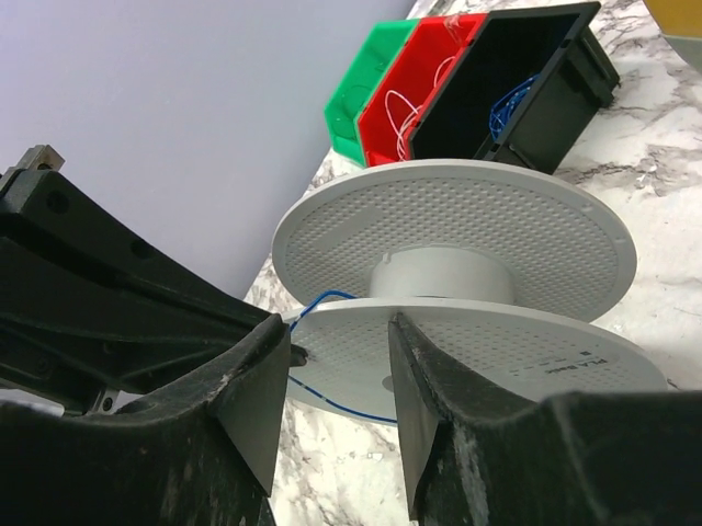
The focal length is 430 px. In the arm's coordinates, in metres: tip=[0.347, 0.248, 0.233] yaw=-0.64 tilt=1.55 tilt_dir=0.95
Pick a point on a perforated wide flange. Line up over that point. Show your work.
Perforated wide flange: at (566, 249)
Where the gripper would land: (350, 328)
Error right in the image ≈ 0.057 m
Error up in the image ≈ 0.050 m
Image right, in the arm's axes = (cos(yaw), sin(yaw)) = (cos(-0.64), sin(-0.64)) = (0.802, -0.597)
Image up, in the arm's axes = (-sin(yaw), cos(yaw)) = (0.597, 0.802)
Move = error right × image right + error up × image up = 0.057 × (0.802, -0.597) + 0.050 × (0.597, 0.802) = (0.076, 0.006) m
Target = tip + move = (0.347, 0.248) + (0.076, 0.006) = (0.423, 0.254) m
Length of the move = √(0.076² + 0.006²) = 0.076 m
Already lined up (within 0.02 m)? 0.076 ≥ 0.02, so no
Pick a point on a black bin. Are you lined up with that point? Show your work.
Black bin: at (518, 33)
Where the gripper would land: (350, 328)
Error right in the image ≈ 0.076 m
Error up in the image ≈ 0.331 m
Image right, in the arm's axes = (cos(yaw), sin(yaw)) = (cos(-0.64), sin(-0.64)) = (0.802, -0.597)
Image up, in the arm's axes = (-sin(yaw), cos(yaw)) = (0.597, 0.802)
Move = error right × image right + error up × image up = 0.076 × (0.802, -0.597) + 0.331 × (0.597, 0.802) = (0.259, 0.220) m
Target = tip + move = (0.347, 0.248) + (0.259, 0.220) = (0.606, 0.468) m
Length of the move = √(0.259² + 0.220²) = 0.340 m
Lined up (within 0.02 m)? 0.340 ≥ 0.02, so no
